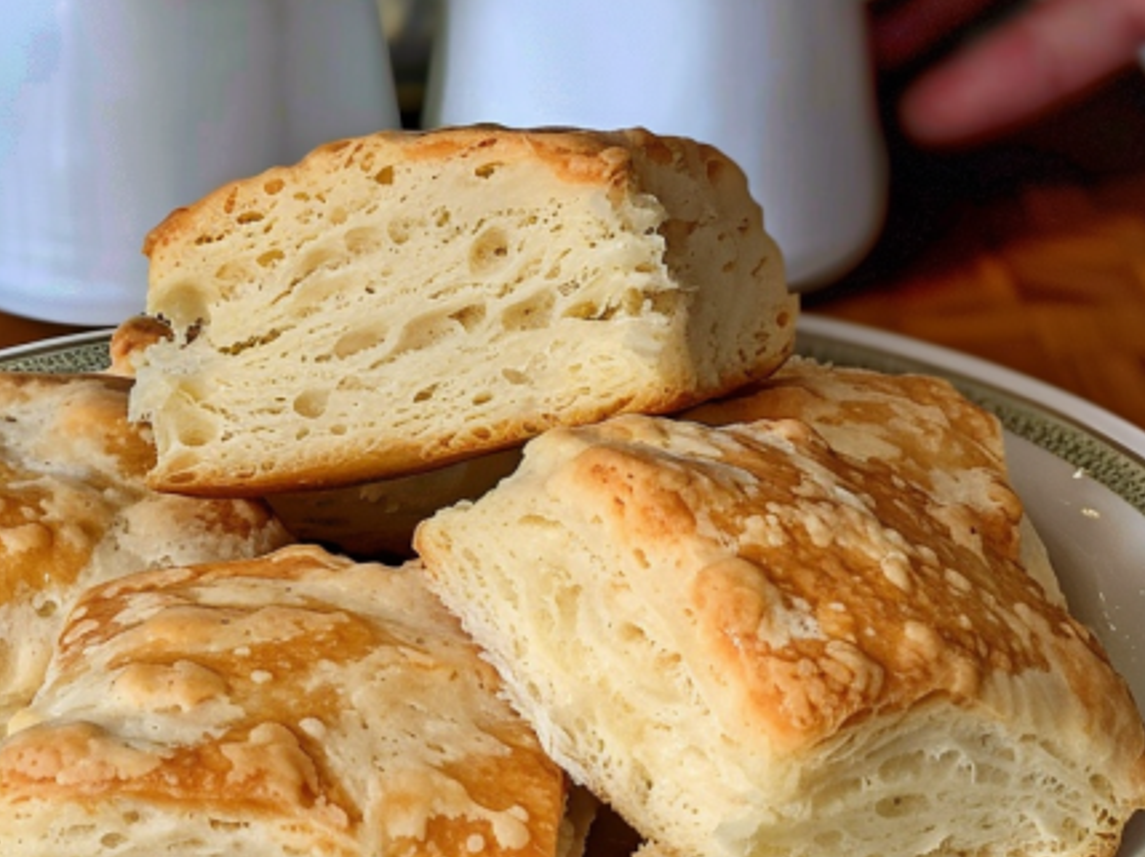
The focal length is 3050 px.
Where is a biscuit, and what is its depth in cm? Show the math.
Position in the image: (796, 674)
Edges: (455, 508), (1116, 834)
Span in pixels = sqrt((1116 - 455)^2 + (834 - 508)^2) = 737 px
Physical span: about 7.4 cm
Distance = focal length * physical span / span in pixels = 3050 * 7.4 / 737 = 30.6 cm
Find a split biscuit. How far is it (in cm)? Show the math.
Position in the image: (447, 303)
Edges: (116, 361), (772, 244)
Span in pixels = sqrt((772 - 116)^2 + (361 - 244)^2) = 666 px
Physical span: about 7.4 cm
Distance = focal length * physical span / span in pixels = 3050 * 7.4 / 666 = 33.9 cm
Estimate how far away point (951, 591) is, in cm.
30.7
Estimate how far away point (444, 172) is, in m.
0.335
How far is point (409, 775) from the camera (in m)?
0.295
